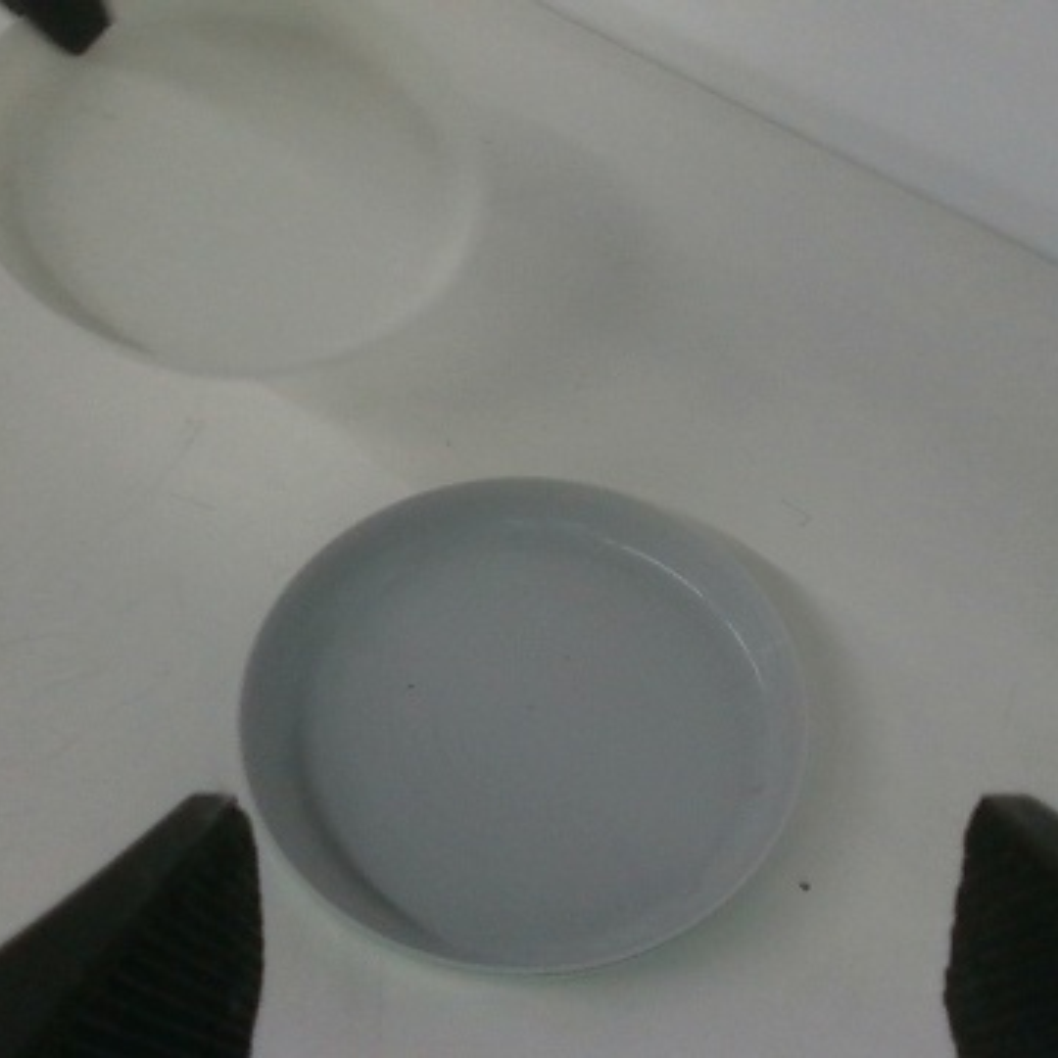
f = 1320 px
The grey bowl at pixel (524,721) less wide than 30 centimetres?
yes
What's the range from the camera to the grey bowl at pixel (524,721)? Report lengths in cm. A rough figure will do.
around 44 centimetres
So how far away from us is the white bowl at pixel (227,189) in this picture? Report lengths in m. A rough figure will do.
around 0.54 metres
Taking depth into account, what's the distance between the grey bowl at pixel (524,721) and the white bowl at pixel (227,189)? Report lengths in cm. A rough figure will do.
around 26 centimetres
